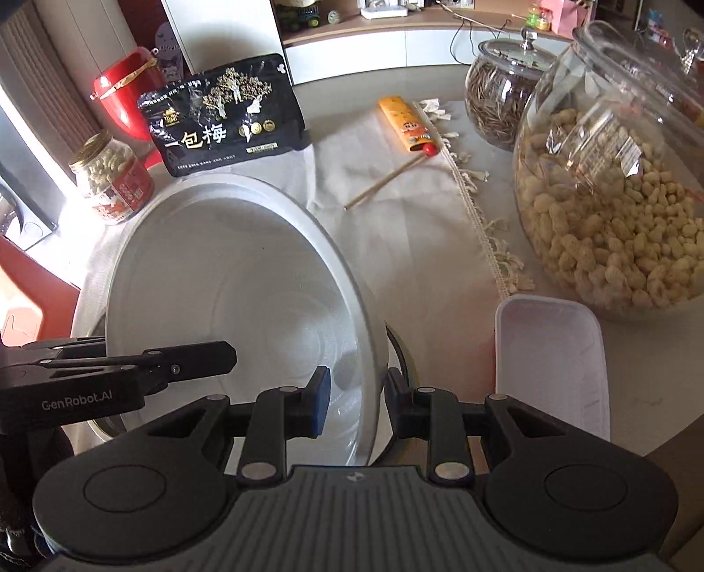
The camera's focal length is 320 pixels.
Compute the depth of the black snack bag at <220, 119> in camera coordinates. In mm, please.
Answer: 399 mm
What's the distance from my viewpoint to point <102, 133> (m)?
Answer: 0.357 m
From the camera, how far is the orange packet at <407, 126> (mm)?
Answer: 429 mm
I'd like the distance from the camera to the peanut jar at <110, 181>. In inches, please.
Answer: 15.0 in
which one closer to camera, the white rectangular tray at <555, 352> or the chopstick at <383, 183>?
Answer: the white rectangular tray
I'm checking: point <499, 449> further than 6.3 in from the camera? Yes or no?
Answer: no
